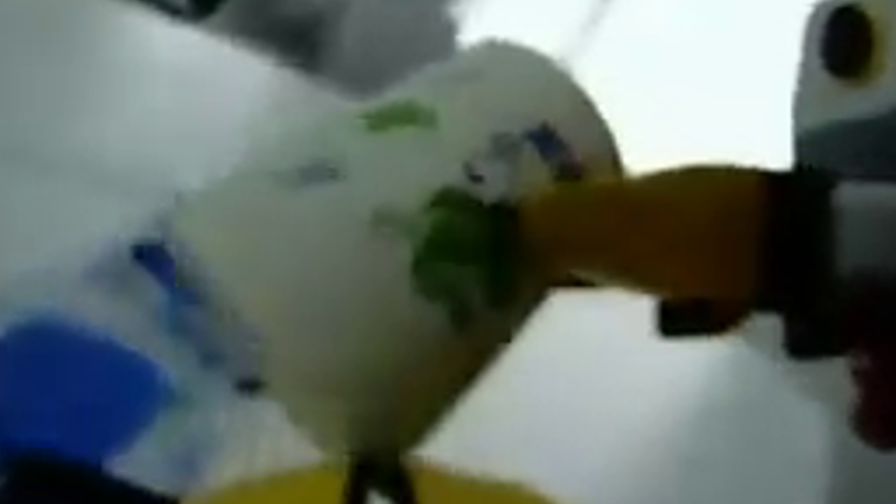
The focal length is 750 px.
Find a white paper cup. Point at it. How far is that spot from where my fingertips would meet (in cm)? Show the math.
Where the fingertips would meet: pixel (356, 444), depth ~ 12.4 cm
White paper cup: pixel (369, 281), depth ~ 10.9 cm
Forward = object depth - fingertip depth = 10.9 - 12.4 = -1.5 cm
Right of the fingertips ~ 0.2 cm
Down from the fingertips ~ -3.2 cm
Distance = sqrt(forward**2 + right**2 + down**2) = sqrt((-1.5)**2 + 0.2**2 + (-3.2)**2) = 3.5 cm
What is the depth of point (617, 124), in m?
2.54
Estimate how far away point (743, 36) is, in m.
2.31
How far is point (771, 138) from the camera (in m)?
2.20
